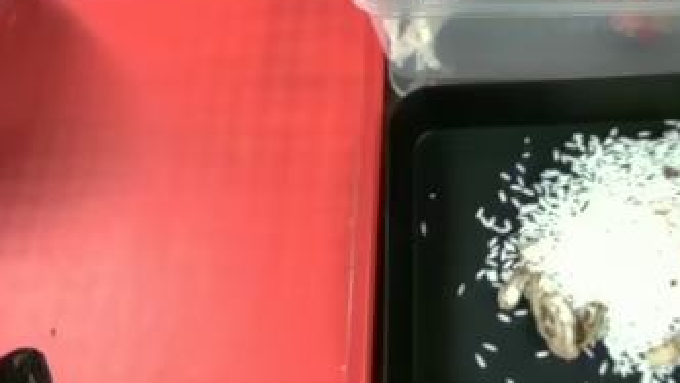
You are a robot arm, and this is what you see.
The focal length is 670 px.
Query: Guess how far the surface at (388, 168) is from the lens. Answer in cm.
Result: ~37.0 centimetres.
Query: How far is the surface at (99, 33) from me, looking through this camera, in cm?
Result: ~47.6 centimetres.
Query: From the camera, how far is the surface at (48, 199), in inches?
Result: ~17.4 inches.
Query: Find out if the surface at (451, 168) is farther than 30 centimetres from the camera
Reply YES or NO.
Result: YES.
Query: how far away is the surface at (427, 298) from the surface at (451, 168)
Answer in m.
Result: ~0.076 metres.
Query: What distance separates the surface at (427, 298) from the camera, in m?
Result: ~0.371 metres.
